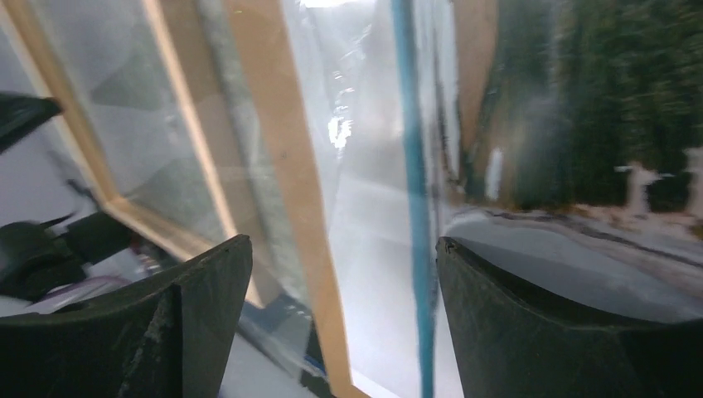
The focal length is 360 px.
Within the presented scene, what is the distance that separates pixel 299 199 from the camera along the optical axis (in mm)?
196

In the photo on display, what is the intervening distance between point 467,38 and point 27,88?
680 millimetres

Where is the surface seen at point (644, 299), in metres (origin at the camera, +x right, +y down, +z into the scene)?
(0.086, 0.031, 0.107)

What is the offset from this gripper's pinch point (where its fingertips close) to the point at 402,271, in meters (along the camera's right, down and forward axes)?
(0.026, 0.016, 0.019)

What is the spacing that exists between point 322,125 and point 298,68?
26mm

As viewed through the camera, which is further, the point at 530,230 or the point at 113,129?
the point at 113,129

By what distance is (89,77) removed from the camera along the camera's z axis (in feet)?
1.134

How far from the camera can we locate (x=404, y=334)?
0.612ft

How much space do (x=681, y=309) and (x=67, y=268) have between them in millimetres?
552

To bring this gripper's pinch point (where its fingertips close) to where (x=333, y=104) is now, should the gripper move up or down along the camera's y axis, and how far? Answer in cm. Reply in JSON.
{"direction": "up", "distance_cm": 5.8}

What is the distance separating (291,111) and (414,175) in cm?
6.9

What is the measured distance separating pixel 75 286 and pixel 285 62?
0.461 metres

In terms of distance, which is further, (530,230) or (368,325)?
(368,325)

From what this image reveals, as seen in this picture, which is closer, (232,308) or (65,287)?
(232,308)

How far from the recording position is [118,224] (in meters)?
0.477

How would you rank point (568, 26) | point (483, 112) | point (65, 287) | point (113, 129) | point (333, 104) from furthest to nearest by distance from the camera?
point (65, 287)
point (113, 129)
point (333, 104)
point (483, 112)
point (568, 26)

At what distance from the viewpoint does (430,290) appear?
0.161 metres

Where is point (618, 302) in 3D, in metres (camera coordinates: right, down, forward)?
(0.082, 0.033, 0.112)

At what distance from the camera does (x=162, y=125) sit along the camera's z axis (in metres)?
0.289

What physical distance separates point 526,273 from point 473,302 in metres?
0.037

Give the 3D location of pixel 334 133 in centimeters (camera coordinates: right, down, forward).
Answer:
(-1.0, -2.8, 15.9)

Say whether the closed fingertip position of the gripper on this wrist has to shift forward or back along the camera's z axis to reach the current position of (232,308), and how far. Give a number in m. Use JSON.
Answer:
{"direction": "back", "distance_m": 0.023}

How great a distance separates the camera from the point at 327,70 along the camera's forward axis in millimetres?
146

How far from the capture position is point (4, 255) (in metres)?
0.393

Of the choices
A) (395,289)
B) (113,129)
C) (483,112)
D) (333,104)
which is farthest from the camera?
(113,129)

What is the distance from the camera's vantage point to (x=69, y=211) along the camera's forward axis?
70.0 centimetres

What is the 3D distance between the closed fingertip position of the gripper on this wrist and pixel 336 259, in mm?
50
